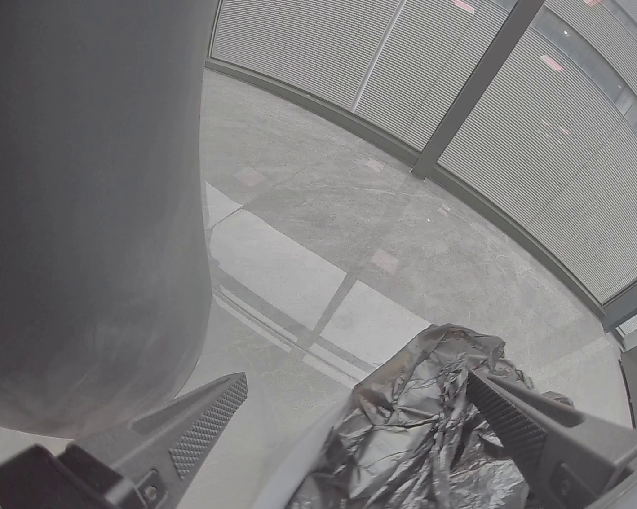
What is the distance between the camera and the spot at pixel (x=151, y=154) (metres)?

0.088 metres.

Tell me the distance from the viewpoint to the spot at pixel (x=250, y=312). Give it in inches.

13.4 inches.

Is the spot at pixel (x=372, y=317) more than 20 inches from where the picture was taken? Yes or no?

No.

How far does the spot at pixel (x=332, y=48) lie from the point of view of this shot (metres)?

0.827 metres.

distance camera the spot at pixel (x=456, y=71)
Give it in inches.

25.3 inches.

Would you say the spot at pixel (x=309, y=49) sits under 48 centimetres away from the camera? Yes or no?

No.

